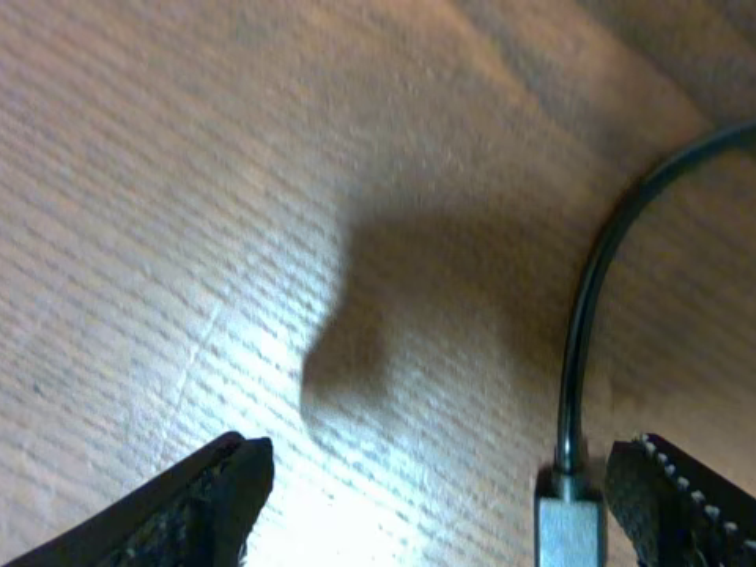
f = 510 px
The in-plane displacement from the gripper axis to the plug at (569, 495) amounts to 29 millimetres right and 20 millimetres down.
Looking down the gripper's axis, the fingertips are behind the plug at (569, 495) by 11 millimetres.
